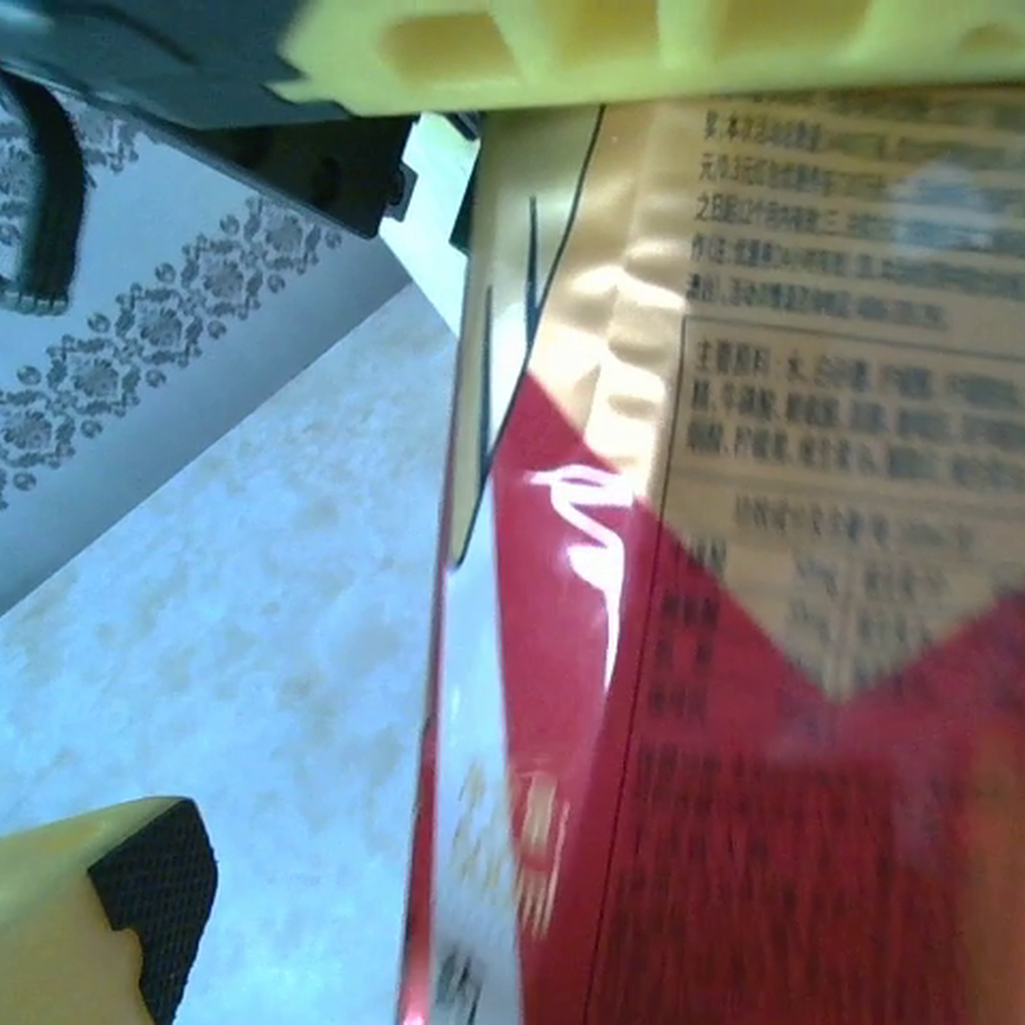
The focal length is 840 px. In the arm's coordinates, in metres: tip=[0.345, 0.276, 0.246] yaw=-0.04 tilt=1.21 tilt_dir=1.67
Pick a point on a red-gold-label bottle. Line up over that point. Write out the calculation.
Red-gold-label bottle: pixel (789, 641)
Going straight down, the gripper lands at: (623, 838)
Offset right in the image: about 0.025 m
Offset up in the image: about 0.001 m
Image right, in the arm's axes = (cos(yaw), sin(yaw)) = (cos(-0.04), sin(-0.04)) = (0.999, -0.040)
Image up, in the arm's axes = (-sin(yaw), cos(yaw)) = (0.040, 0.999)
Move = offset right * image right + offset up * image up = 0.025 * (0.999, -0.040) + 0.001 * (0.040, 0.999) = (0.025, 0.000) m
Target = tip + move = (0.345, 0.276) + (0.025, 0.000) = (0.370, 0.276) m
Length of the move = sqrt(0.025^2 + 0.000^2) = 0.025 m
Lined up already (within 0.02 m)? 0.025 >= 0.02, so no
